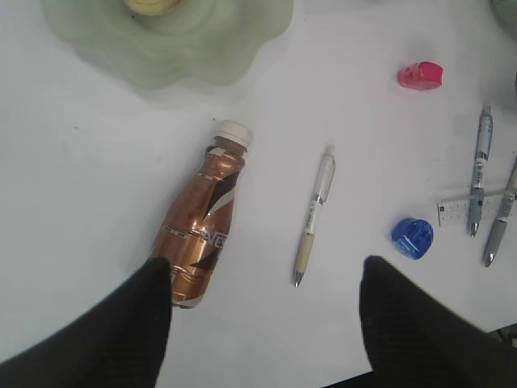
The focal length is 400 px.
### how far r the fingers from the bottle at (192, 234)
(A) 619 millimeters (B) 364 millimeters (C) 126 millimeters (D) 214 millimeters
D

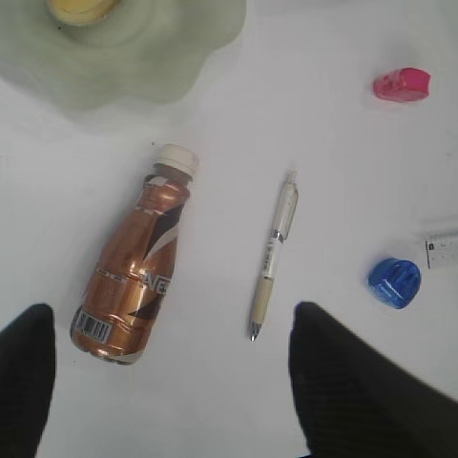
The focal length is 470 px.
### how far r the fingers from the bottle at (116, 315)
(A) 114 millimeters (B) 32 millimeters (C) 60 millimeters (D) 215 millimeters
D

